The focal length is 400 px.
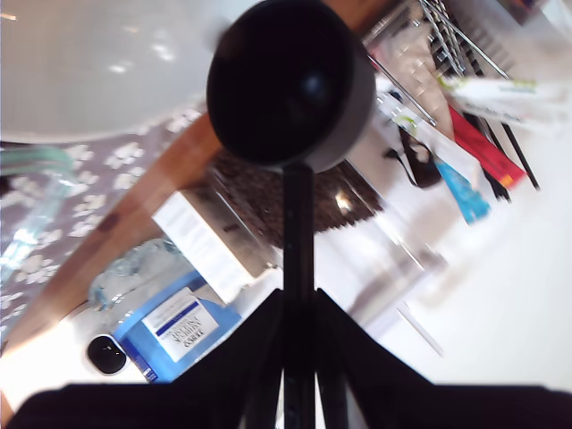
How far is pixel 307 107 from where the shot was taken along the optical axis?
0.447 feet

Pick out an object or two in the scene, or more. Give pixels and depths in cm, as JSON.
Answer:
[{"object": "spoon", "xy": [291, 84], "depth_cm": 13.5}]

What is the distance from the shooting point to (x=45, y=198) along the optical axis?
0.986 feet

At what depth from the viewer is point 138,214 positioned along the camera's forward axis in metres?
0.471

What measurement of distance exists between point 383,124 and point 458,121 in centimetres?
9.1

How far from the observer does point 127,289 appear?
53.7cm

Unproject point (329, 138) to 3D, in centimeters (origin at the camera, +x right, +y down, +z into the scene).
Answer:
(0.9, -2.0, 10.2)

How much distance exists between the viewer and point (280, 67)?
0.426 feet

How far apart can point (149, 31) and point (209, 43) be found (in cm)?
1.9

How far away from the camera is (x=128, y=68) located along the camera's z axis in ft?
0.419

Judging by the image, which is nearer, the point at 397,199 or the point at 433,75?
the point at 433,75

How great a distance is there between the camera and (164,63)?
0.431 feet

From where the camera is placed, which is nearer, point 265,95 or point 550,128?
point 265,95

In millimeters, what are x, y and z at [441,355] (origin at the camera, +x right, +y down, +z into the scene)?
(212, 197, 577)

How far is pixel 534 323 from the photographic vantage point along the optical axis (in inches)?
21.49

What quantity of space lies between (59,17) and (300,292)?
105 millimetres

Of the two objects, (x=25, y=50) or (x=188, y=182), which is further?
(x=188, y=182)

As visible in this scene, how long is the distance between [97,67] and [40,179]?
0.192 metres
